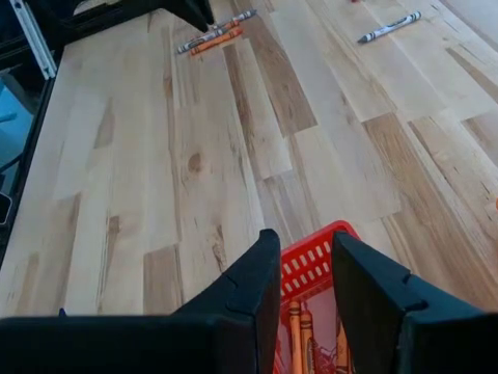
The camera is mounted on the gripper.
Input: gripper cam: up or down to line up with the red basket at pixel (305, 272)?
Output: down
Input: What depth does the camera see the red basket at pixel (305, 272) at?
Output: 26.7 cm
